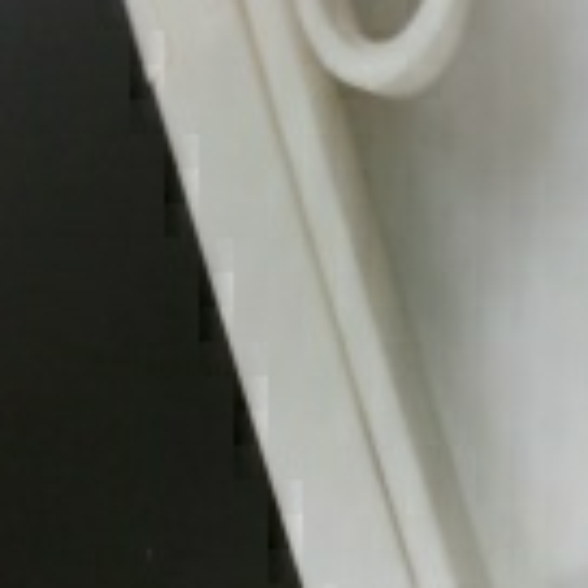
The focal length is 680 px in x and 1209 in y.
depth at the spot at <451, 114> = 0.15 m
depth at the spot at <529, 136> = 0.14 m
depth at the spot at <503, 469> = 0.15 m
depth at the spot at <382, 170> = 0.15 m
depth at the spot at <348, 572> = 0.13 m
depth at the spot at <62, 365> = 0.19 m
